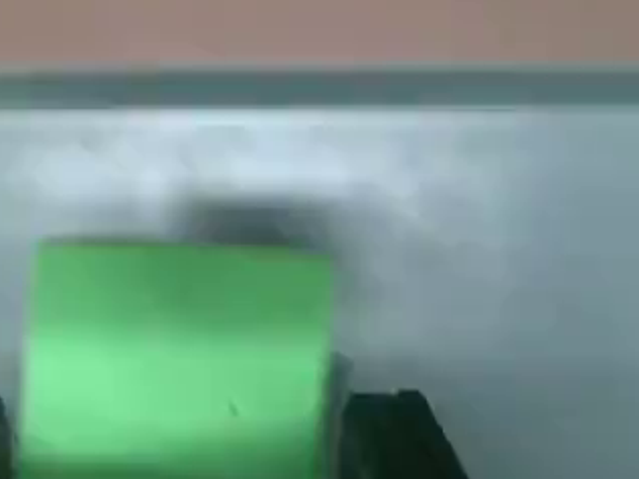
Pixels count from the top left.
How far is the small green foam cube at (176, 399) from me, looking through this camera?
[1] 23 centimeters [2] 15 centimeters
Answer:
2
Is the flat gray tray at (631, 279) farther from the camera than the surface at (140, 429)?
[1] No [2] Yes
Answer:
2
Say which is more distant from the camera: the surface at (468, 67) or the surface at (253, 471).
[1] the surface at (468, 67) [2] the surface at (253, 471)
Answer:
1
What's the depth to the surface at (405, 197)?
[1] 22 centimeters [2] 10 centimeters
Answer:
1
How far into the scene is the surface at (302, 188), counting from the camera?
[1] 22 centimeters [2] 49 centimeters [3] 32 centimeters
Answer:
1
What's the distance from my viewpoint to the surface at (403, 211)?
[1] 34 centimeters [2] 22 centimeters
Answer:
2
